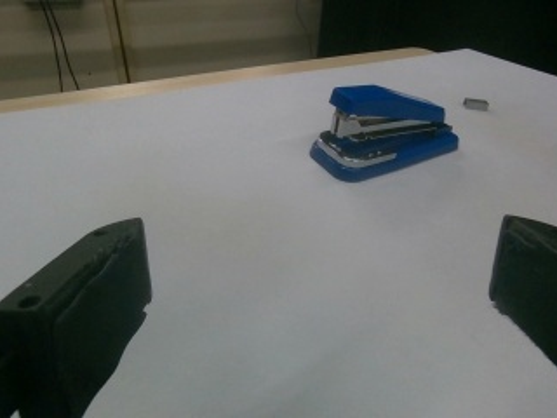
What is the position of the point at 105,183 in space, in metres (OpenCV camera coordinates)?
(-0.121, -0.018, 0.265)

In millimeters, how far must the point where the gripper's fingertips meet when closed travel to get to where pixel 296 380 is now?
81

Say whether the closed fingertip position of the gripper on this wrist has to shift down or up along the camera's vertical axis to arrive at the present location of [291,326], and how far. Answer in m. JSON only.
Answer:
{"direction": "down", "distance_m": 0.049}

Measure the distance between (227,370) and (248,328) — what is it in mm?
23

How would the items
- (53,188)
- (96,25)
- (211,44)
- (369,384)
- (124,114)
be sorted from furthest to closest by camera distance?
(211,44)
(96,25)
(124,114)
(53,188)
(369,384)

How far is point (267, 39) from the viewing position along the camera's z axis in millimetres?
1643

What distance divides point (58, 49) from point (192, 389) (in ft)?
4.497

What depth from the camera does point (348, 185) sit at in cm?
28.0

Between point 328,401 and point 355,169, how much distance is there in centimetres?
17.0

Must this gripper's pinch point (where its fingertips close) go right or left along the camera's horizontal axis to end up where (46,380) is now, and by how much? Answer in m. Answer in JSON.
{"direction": "left", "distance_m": 0.048}

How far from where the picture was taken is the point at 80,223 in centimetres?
23.2

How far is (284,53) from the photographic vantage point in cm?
172.6

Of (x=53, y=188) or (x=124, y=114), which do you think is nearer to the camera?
(x=53, y=188)

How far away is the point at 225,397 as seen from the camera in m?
0.154

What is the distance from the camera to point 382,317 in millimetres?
189

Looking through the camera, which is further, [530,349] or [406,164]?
[406,164]

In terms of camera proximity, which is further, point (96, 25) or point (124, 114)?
point (96, 25)

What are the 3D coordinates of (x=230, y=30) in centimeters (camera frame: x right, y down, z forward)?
(-19.3, -72.4, 153.0)

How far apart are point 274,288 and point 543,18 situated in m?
0.982

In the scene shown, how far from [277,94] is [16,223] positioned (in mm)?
277

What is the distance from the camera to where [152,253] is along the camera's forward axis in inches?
8.47

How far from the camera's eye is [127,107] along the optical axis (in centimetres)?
36.5

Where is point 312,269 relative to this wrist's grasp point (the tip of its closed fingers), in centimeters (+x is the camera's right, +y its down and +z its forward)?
(0.8, 2.6, 10.0)

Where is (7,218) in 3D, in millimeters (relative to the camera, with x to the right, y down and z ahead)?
(-165, 6, 231)

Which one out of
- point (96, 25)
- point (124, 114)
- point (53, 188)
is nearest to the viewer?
point (53, 188)

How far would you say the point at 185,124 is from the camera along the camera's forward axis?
345mm

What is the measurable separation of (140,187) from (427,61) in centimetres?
46.0
